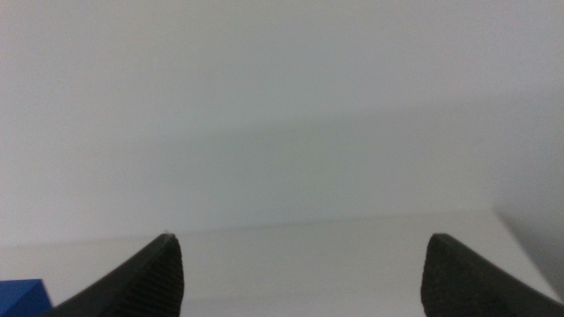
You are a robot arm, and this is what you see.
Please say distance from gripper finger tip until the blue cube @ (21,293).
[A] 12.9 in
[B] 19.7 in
[A] 12.9 in
